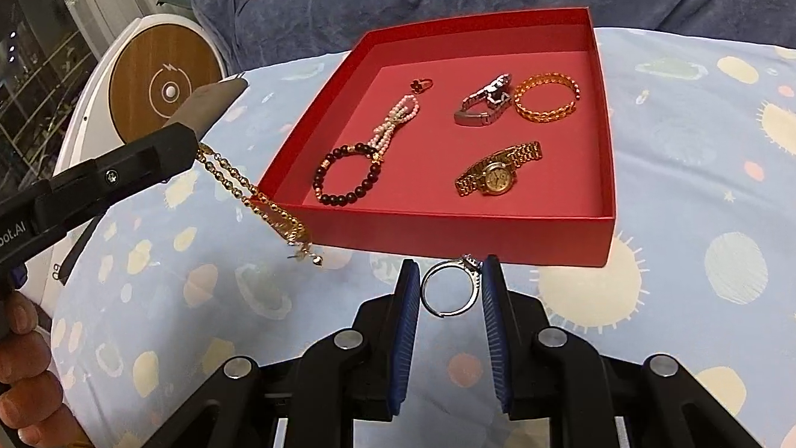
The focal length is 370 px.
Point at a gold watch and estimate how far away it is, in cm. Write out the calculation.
Position in the image: (493, 174)
Edges: (457, 192), (541, 153)
Size in pixels = sqrt((541 - 457)**2 + (192 - 153)**2) = 93 px
Real size ~ 6.7 cm
Depth = focal length * real size / size in pixels = 370 * 6.7 / 93 = 26.7 cm
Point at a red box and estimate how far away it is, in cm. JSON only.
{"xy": [567, 176], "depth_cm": 24.8}
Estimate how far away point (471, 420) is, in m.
0.158
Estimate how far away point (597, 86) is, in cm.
26.9
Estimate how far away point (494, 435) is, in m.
0.150
